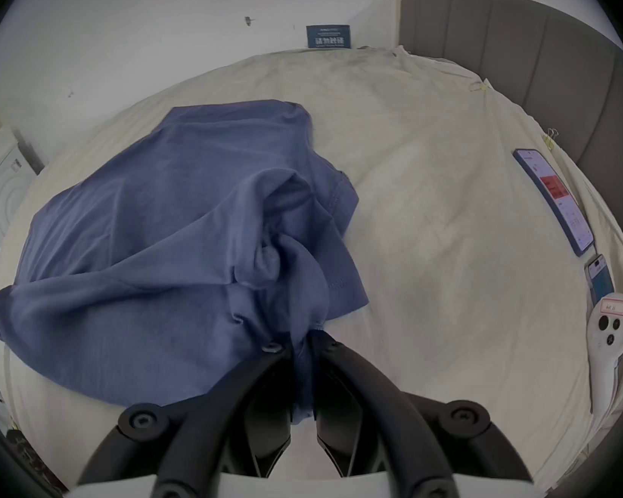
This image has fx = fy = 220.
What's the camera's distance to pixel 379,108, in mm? I'd estimate 226 mm.
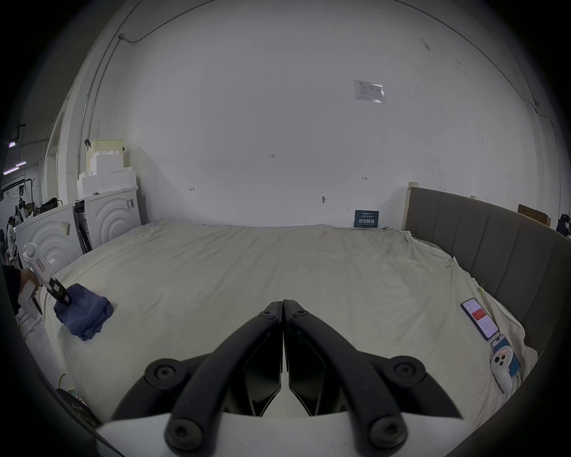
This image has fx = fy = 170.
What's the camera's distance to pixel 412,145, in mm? I'd estimate 868 mm.
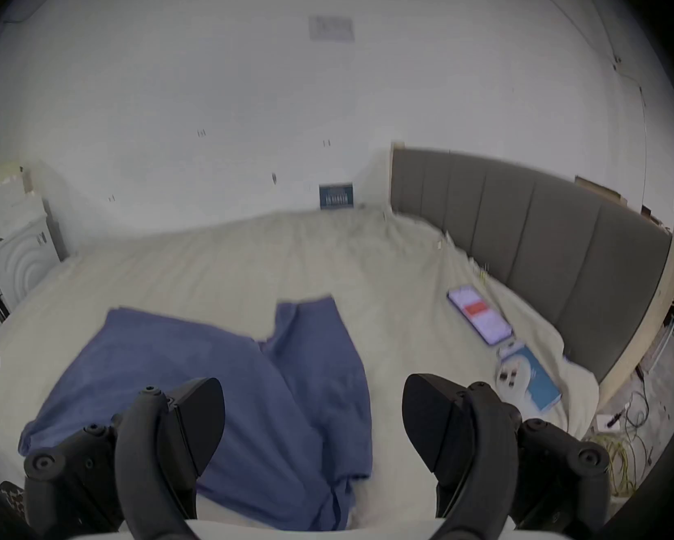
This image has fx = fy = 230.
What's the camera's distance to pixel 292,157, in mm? I'd estimate 1024 mm.
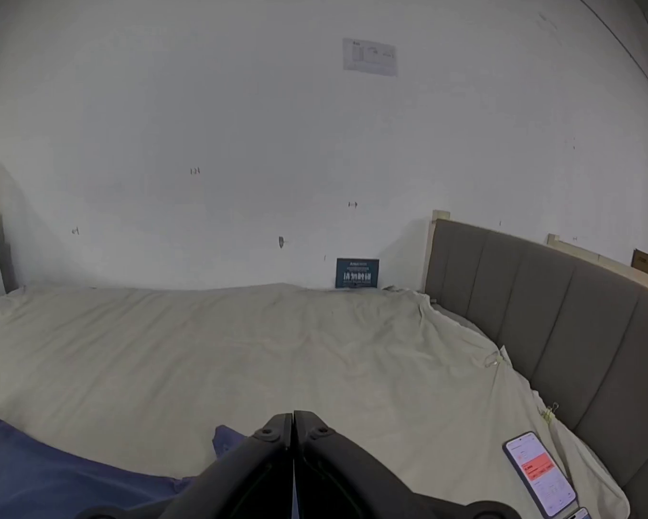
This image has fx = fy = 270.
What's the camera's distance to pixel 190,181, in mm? I'd estimate 939 mm.
